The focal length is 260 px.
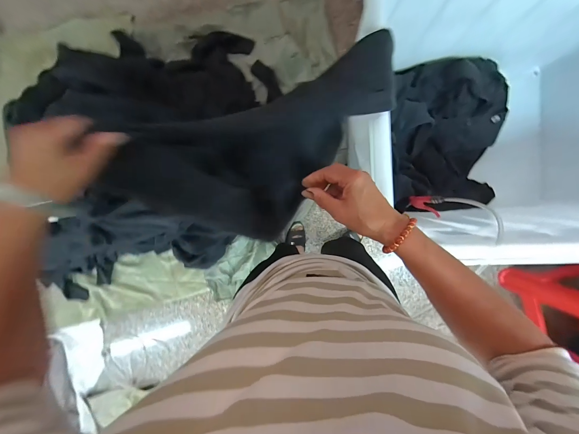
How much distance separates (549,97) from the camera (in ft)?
3.490

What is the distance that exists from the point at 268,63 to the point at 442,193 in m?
1.009

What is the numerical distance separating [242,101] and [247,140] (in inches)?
32.36

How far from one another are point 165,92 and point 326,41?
0.840 metres

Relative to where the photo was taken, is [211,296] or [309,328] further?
[211,296]

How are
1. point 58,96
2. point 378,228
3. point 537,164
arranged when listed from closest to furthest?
point 378,228 < point 58,96 < point 537,164

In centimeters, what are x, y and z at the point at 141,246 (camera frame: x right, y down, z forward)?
(-63.0, 12.5, 109.7)

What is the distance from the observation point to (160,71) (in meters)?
0.910

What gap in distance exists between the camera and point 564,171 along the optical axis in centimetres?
106.4

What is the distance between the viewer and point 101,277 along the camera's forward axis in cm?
132.4

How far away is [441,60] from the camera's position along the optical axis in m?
1.010

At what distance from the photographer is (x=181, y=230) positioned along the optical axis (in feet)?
3.288

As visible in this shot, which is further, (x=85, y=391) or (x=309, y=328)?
(x=85, y=391)

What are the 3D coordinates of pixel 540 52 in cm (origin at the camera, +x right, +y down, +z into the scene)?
(101.7, -66.8, 104.2)

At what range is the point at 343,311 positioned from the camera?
26.0 cm

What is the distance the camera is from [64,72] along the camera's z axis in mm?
735

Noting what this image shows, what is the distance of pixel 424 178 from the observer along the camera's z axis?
39.48 inches

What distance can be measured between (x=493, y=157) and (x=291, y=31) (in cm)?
119.8

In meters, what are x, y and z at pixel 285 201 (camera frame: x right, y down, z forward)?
(-0.008, -0.032, 0.528)

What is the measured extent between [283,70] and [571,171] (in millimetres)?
1313

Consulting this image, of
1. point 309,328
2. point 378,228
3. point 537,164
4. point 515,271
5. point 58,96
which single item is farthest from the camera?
point 515,271

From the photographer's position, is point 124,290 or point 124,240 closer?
point 124,240

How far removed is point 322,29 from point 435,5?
60.3cm
